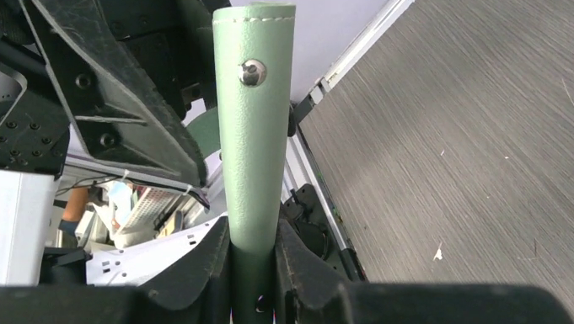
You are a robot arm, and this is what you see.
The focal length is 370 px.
Prompt: how far away is the surface at 79,123 from the surface at 296,150
A rough figure will do.
Response: Looks like 503 mm.

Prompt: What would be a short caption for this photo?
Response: Gripper holding a pale green item

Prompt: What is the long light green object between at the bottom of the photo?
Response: It is between the black fingers of the gripper.

Prompt: Please determine how far apart the point at 252,125 and the surface at 103,258 are. A rough figure will do.
Response: approx 404 mm

Prompt: From where this photo was taken, how far away is the surface at 544,5? A rough figure will do.
Response: I'd estimate 414 mm.

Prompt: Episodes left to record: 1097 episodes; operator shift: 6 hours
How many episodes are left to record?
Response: There are 1097 episodes left to record.

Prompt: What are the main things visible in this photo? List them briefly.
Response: Pale green strap-like object, black gripper, grey surface, background clutter

Prompt: The point at 252,125 is how far from the camera? A rough figure will do.
Response: Close to 95 mm.

